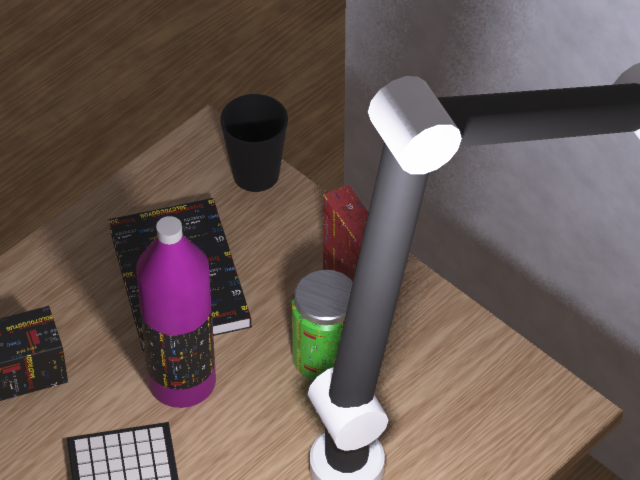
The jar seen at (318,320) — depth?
Roughly 2.77 meters.

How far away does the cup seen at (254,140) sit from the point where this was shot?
Roughly 3.10 meters.

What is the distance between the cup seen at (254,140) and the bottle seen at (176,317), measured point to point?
Roughly 0.46 meters.

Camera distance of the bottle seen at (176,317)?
Roughly 2.70 meters.

